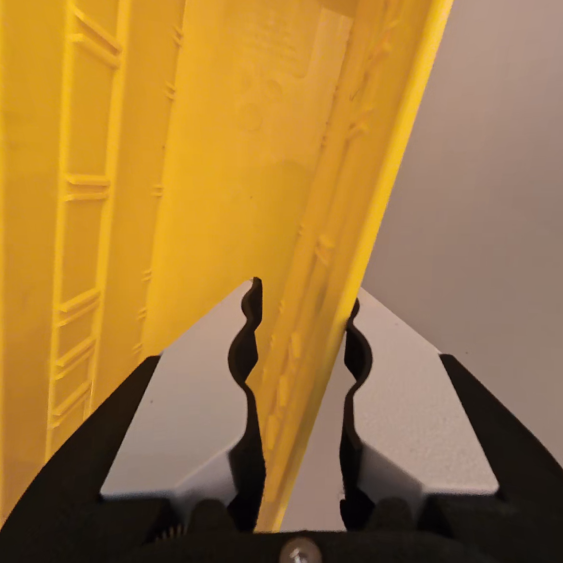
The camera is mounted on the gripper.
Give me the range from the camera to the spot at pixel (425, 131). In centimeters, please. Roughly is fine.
19 cm
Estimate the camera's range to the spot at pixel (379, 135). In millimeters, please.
105 mm
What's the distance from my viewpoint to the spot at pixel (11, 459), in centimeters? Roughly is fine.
12 cm
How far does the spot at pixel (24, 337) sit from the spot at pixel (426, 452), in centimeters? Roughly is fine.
12 cm
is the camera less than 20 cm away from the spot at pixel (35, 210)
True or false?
true
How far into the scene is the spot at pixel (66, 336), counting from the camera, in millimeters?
142 mm
